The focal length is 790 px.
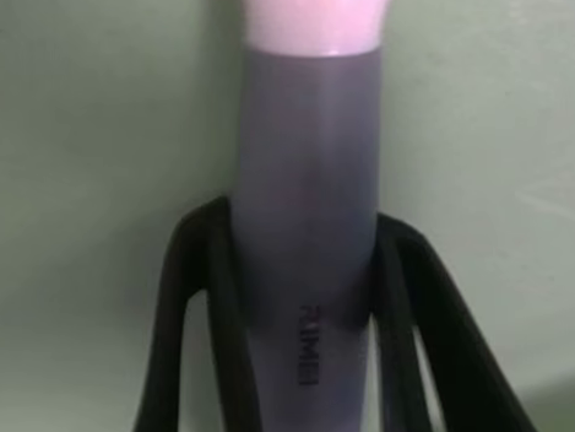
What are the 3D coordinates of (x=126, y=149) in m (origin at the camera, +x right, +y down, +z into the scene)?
(-0.025, -0.010, 0.120)

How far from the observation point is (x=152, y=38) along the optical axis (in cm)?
11.3

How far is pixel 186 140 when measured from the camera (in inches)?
4.73

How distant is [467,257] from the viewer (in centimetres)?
13.3

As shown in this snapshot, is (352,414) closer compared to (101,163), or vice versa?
(101,163)

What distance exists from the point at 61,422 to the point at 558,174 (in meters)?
0.097

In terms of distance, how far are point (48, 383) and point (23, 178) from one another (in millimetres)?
40

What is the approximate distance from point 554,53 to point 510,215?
0.086 ft

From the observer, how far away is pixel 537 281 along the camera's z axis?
137 millimetres

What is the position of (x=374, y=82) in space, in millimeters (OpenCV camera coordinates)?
(13, -21, 127)

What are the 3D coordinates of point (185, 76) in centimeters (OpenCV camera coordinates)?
(-1.5, -2.0, 11.6)

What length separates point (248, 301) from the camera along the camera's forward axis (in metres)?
0.138

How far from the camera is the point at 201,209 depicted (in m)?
0.124

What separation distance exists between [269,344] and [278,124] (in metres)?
0.039

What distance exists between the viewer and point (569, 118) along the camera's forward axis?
12.4cm

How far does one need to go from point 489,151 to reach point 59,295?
2.89 inches

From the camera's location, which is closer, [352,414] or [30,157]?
[30,157]

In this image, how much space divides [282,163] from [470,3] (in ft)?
0.119

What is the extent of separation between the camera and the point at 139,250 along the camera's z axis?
128 mm

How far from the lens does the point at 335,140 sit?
126 millimetres
